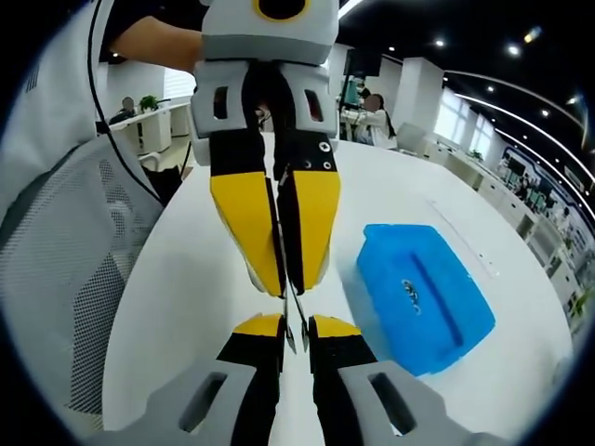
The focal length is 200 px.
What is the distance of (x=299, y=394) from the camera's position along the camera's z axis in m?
0.112

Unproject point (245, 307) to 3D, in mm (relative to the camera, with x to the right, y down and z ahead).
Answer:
(-50, 75, 169)

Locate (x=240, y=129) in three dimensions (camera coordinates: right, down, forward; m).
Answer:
(-0.024, -0.041, 0.072)

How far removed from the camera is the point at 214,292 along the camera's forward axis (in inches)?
6.85

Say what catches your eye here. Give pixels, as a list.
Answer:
- washers (409, 289)
- mesh office chair (84, 307)

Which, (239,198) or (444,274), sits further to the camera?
(444,274)

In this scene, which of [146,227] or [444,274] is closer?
[444,274]

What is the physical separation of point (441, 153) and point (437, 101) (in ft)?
6.090

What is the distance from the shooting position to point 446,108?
3.290m

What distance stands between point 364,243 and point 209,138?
186 mm

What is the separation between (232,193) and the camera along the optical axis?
6.8 cm

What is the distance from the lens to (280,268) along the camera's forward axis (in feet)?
0.235

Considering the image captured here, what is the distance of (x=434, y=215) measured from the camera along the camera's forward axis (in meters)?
0.373

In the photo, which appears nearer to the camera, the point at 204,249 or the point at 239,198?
the point at 239,198

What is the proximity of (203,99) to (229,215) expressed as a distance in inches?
2.32

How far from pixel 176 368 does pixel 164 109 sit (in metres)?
3.691

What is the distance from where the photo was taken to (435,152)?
8.462 feet

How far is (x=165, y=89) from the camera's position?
292.0 centimetres
